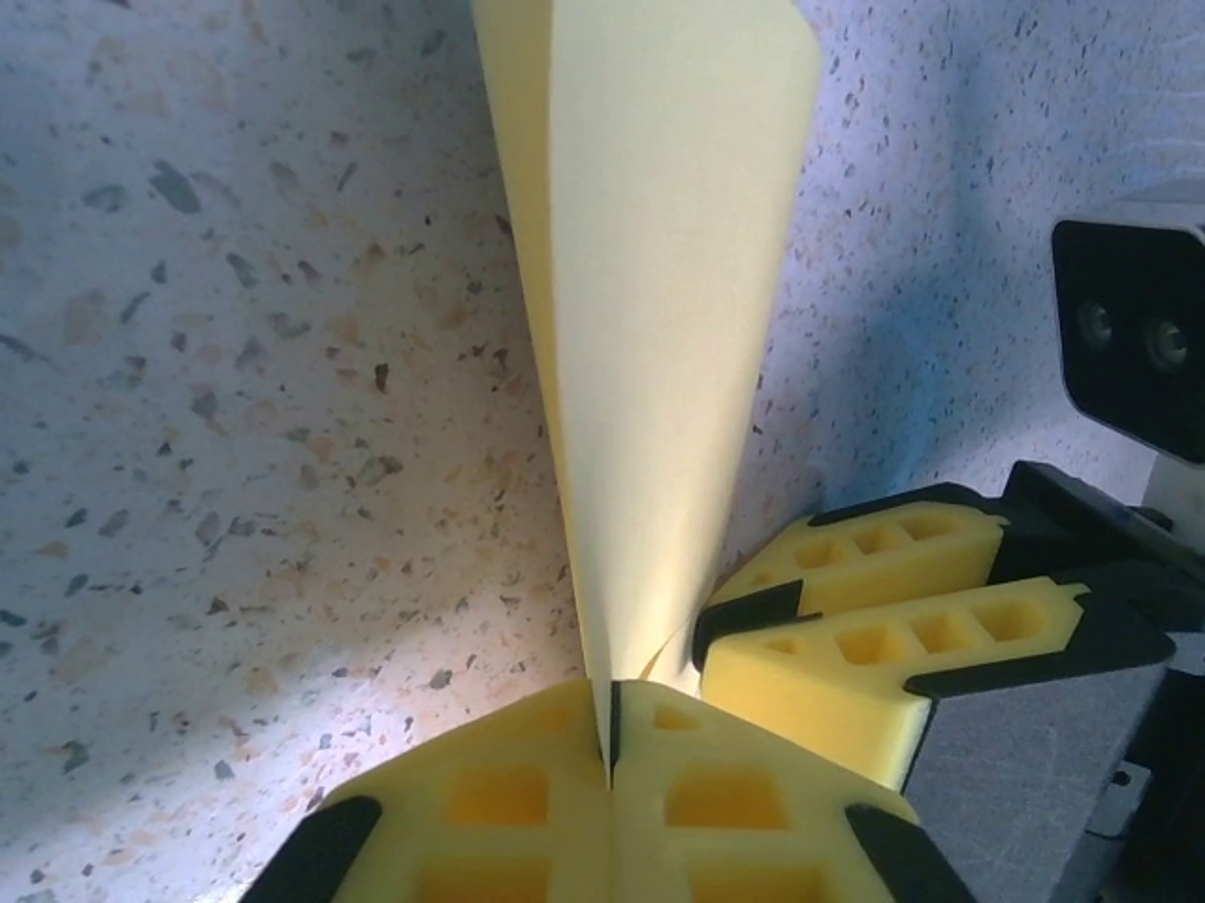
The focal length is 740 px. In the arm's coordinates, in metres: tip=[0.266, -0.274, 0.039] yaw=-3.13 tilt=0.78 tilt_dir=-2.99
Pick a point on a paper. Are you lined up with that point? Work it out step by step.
Paper: at (650, 117)
Spot straight below the gripper: (479, 623)
Error right in the picture ≈ 0.015 m
Error up in the picture ≈ 0.071 m
Picture right, in the arm's axes = (cos(yaw), sin(yaw)) = (cos(-3.13), sin(-3.13)) = (-1.000, -0.012)
Picture up, in the arm's axes = (-sin(yaw), cos(yaw)) = (0.012, -1.000)
Move = error right × picture right + error up × picture up = 0.015 × (-1.000, -0.012) + 0.071 × (0.012, -1.000) = (-0.014, -0.071) m
Goal = tip + move = (0.266, -0.274) + (-0.014, -0.071) = (0.252, -0.345) m
Distance to move = √((-0.014)² + (-0.071)²) = 0.072 m
Lined up (within 0.02 m)? 0.072 ≥ 0.02, so no
